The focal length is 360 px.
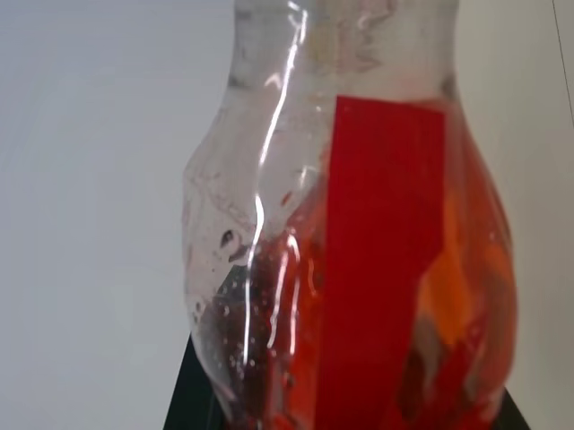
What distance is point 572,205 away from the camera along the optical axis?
0.220 metres

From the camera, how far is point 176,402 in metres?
0.064

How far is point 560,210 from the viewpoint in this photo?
0.226 metres
